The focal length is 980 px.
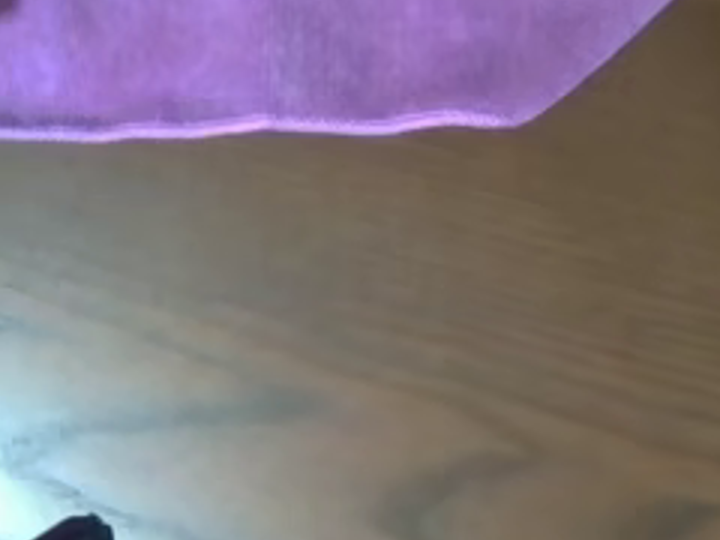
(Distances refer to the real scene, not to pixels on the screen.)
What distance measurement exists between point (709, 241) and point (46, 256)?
0.804 ft

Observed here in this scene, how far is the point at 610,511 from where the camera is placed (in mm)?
362

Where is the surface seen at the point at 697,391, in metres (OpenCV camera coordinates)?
(0.128, 0.046, 0.360)

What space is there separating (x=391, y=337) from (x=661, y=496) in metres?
0.118

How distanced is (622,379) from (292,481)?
5.05 inches

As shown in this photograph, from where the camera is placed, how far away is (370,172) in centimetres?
36.0

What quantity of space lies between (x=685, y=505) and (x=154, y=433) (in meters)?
0.200

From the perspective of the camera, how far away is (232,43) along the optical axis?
358 millimetres

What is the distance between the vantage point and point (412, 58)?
35.8cm

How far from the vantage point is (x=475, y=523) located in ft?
1.190

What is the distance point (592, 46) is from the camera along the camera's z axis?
35.5 centimetres

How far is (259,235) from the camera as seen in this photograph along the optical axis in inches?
14.22

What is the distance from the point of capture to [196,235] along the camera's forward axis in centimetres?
36.1

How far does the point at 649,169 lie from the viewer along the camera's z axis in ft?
1.175

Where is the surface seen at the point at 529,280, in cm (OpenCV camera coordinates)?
(6.4, 0.4, 36.0)

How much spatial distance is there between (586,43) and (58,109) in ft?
0.637

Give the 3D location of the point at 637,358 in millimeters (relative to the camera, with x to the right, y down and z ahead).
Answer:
(105, 33, 360)

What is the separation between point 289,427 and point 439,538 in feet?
0.228
